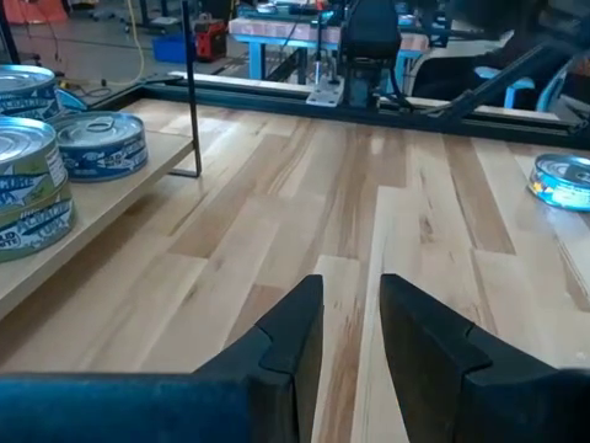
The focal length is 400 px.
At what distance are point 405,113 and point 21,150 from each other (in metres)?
0.51

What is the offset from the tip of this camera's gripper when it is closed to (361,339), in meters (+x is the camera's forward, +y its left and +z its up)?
(0.160, -0.029, -0.060)

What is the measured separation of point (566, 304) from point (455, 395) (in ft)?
1.00

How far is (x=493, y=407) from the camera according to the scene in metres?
0.05

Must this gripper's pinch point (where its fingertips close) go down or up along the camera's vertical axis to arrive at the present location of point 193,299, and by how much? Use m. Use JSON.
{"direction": "down", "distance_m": 0.037}

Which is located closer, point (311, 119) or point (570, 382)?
point (570, 382)

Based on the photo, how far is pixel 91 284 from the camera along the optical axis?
30.9cm

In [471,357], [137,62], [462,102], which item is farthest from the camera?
[137,62]

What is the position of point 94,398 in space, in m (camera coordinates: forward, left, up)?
(0.036, 0.018, -0.016)

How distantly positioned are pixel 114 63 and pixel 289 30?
2793mm

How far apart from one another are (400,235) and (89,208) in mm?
265

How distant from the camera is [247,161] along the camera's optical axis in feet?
1.64

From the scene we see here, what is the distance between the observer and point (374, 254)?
1.141 ft

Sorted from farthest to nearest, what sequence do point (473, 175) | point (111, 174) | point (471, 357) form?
point (473, 175), point (111, 174), point (471, 357)

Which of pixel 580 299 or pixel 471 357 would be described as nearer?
pixel 471 357

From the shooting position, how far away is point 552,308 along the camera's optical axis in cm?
29.4

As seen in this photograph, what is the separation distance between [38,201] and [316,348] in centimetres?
24.5

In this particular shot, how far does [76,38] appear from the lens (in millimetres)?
4401

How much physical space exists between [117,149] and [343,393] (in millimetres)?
267

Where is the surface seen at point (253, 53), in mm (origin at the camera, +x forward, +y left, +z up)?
(1647, 166, 687)

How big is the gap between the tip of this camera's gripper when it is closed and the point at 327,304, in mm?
192

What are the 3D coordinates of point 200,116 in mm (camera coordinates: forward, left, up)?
(629, 145, 163)

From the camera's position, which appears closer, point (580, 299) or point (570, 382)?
point (570, 382)

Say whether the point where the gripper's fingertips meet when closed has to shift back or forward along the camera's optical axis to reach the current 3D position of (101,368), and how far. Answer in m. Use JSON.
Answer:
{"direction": "forward", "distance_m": 0.139}

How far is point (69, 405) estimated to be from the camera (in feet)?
0.12

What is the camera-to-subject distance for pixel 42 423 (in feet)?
0.12

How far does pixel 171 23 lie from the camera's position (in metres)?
4.69
